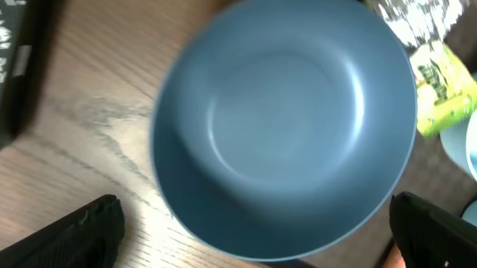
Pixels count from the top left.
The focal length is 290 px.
The separation between the fingertips and the yellow-green snack packet @ (451, 95) measures 216 mm.
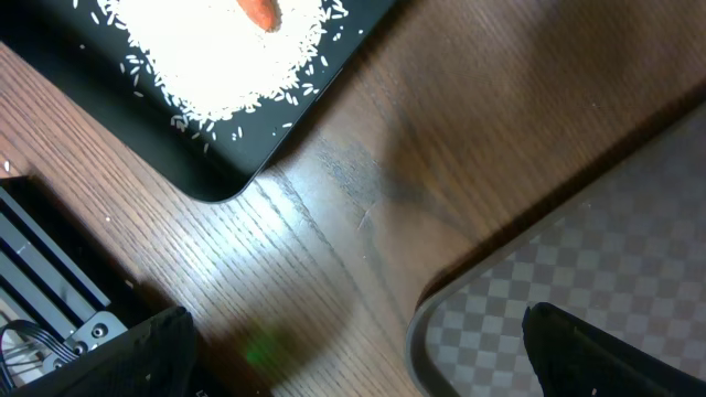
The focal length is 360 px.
The separation between the fingertips and the black tray @ (77, 50) measures 245 mm.
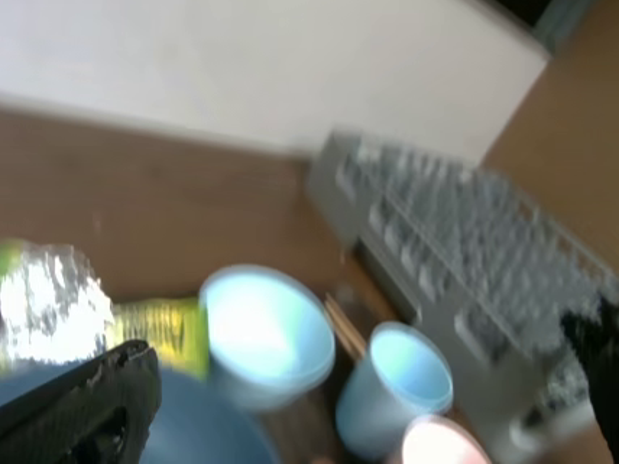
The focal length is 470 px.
The separation between the fingertips and the light-blue bowl @ (272, 336) measures 363 mm.
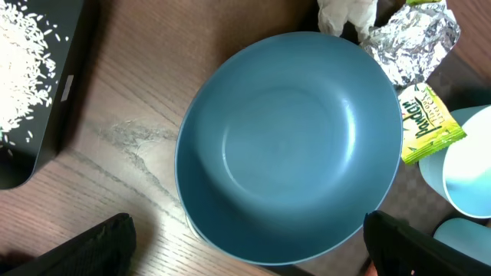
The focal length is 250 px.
The separation between the fingertips and the yellow-green snack packet @ (432, 129) measures 225 mm.
